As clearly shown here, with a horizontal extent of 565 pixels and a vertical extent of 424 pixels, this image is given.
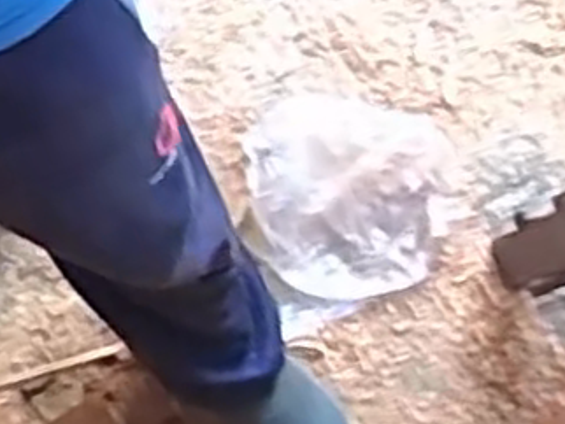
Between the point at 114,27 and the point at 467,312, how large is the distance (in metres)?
0.804

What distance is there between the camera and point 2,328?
125.2cm

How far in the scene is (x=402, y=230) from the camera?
51.99 inches

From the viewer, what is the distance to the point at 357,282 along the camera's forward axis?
130.9 cm

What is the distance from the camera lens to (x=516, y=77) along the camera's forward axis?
4.517 feet

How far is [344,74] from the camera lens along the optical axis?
4.390ft

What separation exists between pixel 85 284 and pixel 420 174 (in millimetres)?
433

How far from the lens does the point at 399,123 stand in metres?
1.330

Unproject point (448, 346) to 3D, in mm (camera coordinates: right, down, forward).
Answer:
(175, 143, 1321)

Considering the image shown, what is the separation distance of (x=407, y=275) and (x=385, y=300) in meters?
0.036

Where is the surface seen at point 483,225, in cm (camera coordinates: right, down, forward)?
(21.7, 1.4, 134.5)

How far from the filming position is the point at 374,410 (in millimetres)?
1297

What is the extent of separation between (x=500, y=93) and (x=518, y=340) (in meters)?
0.273

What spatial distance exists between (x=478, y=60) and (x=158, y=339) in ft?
1.762

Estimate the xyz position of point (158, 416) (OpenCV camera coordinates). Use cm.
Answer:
(-13.1, 21.7, 128.2)

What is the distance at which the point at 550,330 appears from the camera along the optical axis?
1335 millimetres

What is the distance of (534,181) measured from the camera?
136.9 centimetres
